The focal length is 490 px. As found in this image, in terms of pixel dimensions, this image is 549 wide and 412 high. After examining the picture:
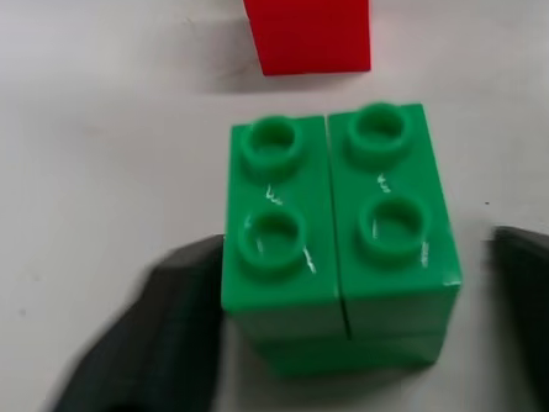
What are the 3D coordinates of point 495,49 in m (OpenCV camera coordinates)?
(0.059, -0.042, 0.126)

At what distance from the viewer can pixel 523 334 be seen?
0.081 m

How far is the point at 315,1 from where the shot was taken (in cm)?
11.6

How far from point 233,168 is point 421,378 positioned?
1.95 inches

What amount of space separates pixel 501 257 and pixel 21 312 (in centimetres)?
9.5

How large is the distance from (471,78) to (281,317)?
87 millimetres

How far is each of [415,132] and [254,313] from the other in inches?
1.59

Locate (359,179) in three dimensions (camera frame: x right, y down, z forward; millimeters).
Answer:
(14, -4, 79)

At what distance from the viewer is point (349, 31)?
12.2 cm

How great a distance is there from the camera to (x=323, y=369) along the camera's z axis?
0.280 feet

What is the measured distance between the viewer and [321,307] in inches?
2.67

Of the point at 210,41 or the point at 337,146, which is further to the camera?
the point at 210,41

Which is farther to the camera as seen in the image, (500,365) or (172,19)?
(172,19)

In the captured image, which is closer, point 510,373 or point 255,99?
point 510,373

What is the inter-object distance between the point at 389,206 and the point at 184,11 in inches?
4.40

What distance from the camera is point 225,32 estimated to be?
0.147 m

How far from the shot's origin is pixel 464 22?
133mm

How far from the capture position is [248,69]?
13.7cm

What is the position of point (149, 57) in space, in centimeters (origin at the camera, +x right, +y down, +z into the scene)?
(-3.5, -4.3, 14.5)

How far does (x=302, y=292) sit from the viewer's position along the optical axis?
0.067m

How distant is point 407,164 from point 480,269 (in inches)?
1.17
